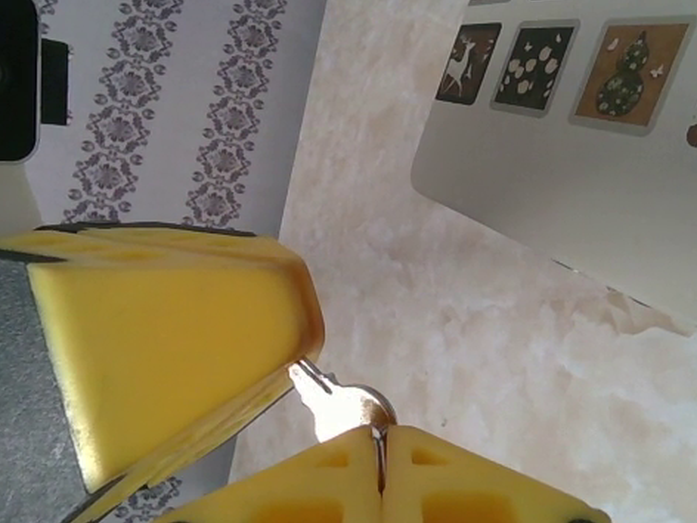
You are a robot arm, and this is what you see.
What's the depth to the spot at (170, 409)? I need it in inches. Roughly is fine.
4 inches
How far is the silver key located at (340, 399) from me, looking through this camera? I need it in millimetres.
98 millimetres
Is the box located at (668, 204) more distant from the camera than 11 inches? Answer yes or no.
no
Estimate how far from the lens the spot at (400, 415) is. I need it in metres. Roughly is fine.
0.41 metres
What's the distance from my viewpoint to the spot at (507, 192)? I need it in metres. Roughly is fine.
0.23 metres
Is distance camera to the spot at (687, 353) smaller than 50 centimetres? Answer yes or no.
yes
